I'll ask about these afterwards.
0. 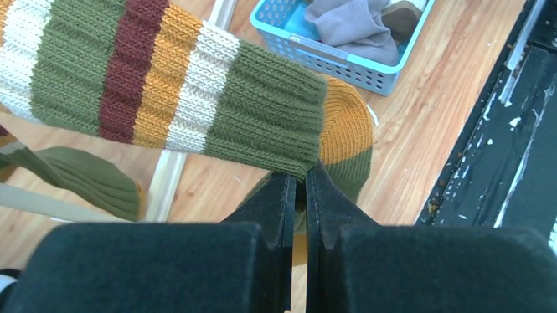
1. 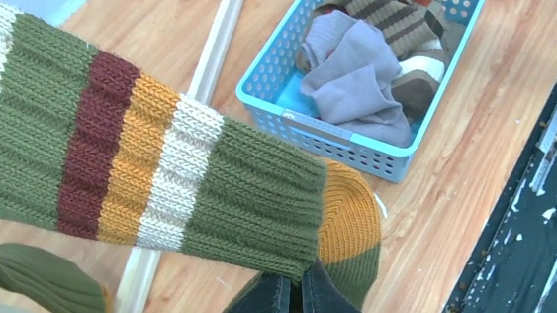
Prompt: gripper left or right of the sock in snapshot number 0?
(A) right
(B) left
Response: A

